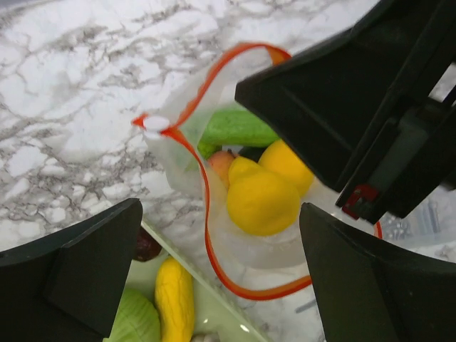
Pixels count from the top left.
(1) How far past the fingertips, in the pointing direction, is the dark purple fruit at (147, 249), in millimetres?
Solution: 75 mm
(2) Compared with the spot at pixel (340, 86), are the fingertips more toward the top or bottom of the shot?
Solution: bottom
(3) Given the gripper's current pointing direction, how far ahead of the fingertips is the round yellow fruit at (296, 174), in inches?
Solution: 4.1 in
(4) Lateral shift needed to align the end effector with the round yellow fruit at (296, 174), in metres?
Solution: 0.076 m to the right
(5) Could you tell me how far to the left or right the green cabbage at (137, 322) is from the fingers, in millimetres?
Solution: 100 mm to the left
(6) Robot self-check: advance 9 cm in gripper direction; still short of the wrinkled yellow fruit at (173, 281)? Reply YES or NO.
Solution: NO
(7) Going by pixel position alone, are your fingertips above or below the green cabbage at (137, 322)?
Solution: above
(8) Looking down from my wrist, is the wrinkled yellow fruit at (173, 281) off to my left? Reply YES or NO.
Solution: YES
